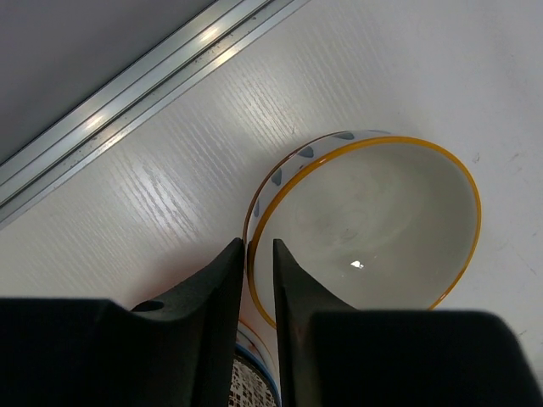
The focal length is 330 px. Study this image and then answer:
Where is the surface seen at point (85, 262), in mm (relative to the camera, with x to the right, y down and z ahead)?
(-128, 39, 228)

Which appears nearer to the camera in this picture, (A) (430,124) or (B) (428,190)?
(B) (428,190)

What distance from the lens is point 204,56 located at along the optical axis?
0.222 metres

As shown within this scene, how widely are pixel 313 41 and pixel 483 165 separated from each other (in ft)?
0.499

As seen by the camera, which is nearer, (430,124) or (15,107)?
(15,107)

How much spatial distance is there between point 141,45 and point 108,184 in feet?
0.308

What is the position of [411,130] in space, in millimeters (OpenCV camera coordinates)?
(99, -53, 232)

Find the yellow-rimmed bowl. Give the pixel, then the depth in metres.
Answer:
(373, 220), 0.185 metres

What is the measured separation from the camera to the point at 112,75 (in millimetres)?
223

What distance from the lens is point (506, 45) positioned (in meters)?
0.227

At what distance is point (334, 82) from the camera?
0.222 m

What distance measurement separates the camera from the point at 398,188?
0.568ft

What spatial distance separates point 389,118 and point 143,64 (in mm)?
172

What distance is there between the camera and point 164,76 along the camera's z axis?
8.81 inches

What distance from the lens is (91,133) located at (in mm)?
227

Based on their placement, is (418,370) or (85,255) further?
(85,255)

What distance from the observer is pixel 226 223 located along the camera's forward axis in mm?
232

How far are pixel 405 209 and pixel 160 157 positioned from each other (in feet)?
0.509
